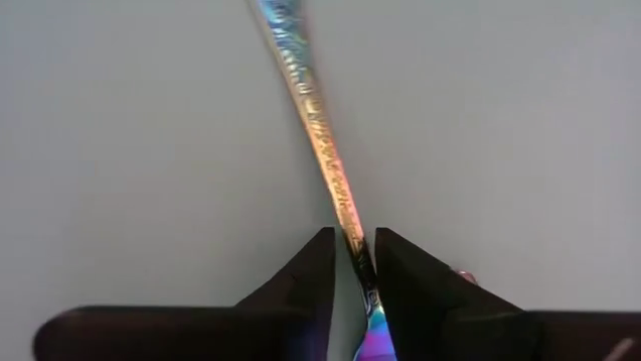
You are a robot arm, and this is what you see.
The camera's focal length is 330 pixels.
Question: How far away from the viewer does the iridescent fork at (318, 150) sit?
A. 105 millimeters
B. 60 millimeters
Answer: A. 105 millimeters

Question: How much is the distance from the iridescent fork at (318, 150) to point (292, 253)?
A. 16 millimeters
B. 34 millimeters
Answer: B. 34 millimeters

Question: Could you estimate how far point (184, 30) is from the camera?
A. 11 millimeters
B. 109 millimeters
C. 23 millimeters
D. 50 millimeters
Answer: B. 109 millimeters

Question: Camera-to-point (313, 182) range?
A. 62 millimeters
B. 105 millimeters
Answer: B. 105 millimeters

Question: What's the z-distance of point (292, 253) from the camera?
A. 251 millimeters
B. 101 millimeters
C. 64 millimeters
D. 159 millimeters
Answer: B. 101 millimeters

